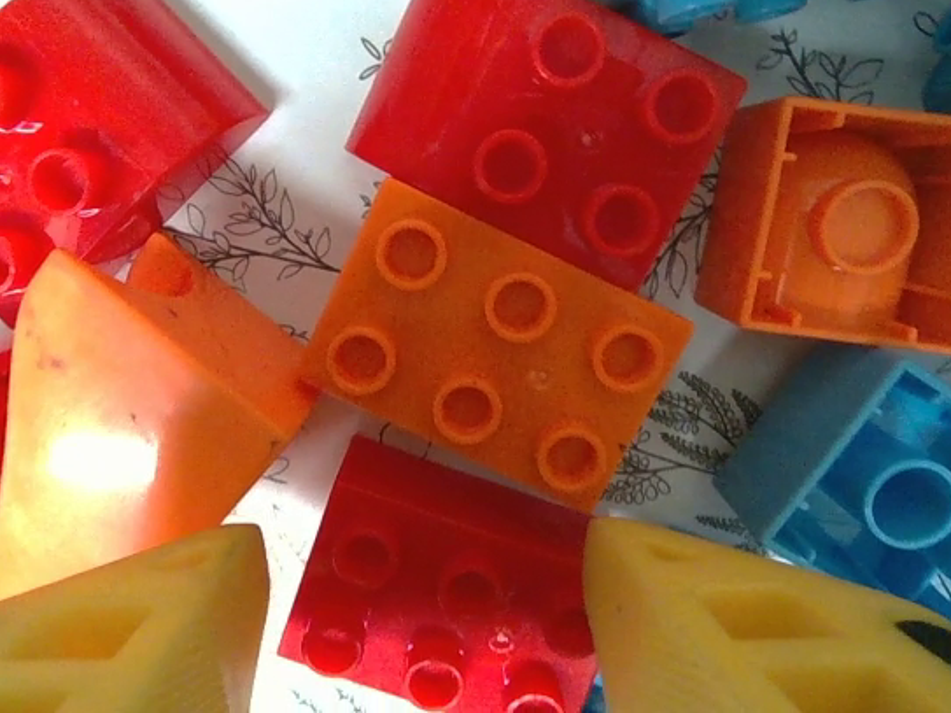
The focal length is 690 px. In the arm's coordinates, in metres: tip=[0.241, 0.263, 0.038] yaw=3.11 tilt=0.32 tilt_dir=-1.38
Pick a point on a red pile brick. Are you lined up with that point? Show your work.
Red pile brick: pixel (440, 600)
Spot straight below the gripper: (430, 526)
Offset right in the image: about 0.001 m
Offset up in the image: about -0.011 m
Image right, in the arm's axes = (cos(yaw), sin(yaw)) = (cos(3.11), sin(3.11)) = (-1.000, 0.032)
Image up, in the arm's axes = (-sin(yaw), cos(yaw)) = (-0.032, -1.000)
Move = offset right * image right + offset up * image up = 0.001 * (-1.000, 0.032) + (-0.011) * (-0.032, -1.000) = (-0.001, 0.011) m
Target = tip + move = (0.241, 0.263) + (-0.001, 0.011) = (0.240, 0.274) m
Length of the move = sqrt((-0.001)^2 + 0.011^2) = 0.011 m
Lined up (within 0.02 m)? 0.011 < 0.02, so yes
